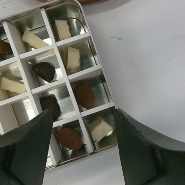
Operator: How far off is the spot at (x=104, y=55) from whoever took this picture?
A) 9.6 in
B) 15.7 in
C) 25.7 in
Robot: A) 9.6 in
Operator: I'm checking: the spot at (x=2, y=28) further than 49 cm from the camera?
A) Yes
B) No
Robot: B) No
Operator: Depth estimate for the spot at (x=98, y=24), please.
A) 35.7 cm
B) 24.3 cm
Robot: B) 24.3 cm
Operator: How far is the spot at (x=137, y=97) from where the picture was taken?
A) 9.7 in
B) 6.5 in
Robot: A) 9.7 in
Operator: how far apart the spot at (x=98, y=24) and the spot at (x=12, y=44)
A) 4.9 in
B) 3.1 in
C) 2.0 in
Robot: A) 4.9 in
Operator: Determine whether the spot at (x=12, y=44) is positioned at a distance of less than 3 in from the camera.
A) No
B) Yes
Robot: A) No
